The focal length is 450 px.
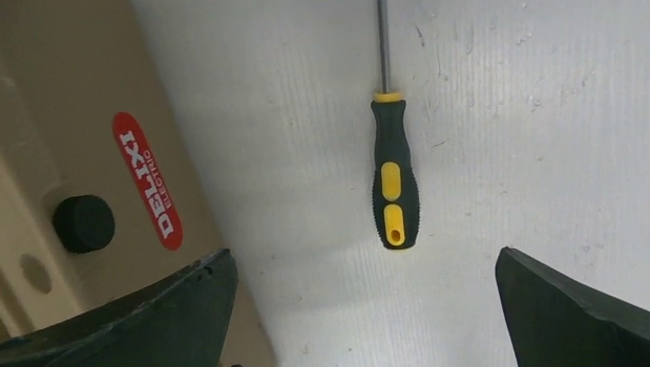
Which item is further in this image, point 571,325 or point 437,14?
point 437,14

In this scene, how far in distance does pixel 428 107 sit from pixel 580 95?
0.308ft

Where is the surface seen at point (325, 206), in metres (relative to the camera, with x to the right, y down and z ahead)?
(0.001, 0.016, 0.316)

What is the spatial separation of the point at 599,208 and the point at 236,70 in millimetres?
255

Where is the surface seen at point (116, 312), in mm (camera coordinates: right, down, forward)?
(-41, 26, 93)

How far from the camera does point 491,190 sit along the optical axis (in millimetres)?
296

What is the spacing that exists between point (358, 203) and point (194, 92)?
128 mm

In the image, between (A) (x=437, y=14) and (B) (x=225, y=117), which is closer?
(A) (x=437, y=14)

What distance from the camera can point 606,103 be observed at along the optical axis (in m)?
0.27

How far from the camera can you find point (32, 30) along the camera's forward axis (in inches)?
7.70

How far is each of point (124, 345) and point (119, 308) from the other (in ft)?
0.05

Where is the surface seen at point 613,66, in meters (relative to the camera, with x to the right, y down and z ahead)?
(0.175, -0.071, 0.260)

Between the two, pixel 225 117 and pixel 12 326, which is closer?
pixel 12 326

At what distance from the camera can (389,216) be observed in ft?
0.92

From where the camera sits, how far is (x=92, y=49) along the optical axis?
0.23m

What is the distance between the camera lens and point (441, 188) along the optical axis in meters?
0.30

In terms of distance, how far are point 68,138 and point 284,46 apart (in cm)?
13.3

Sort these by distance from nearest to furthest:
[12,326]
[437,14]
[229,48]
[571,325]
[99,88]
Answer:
[571,325] → [12,326] → [99,88] → [437,14] → [229,48]

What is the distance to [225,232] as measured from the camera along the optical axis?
13.08 inches

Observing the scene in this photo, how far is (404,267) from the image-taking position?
0.33 metres

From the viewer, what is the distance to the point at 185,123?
0.31 metres

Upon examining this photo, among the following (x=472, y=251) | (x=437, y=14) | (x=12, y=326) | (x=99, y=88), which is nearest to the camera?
(x=12, y=326)

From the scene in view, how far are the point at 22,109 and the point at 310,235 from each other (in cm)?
20.3
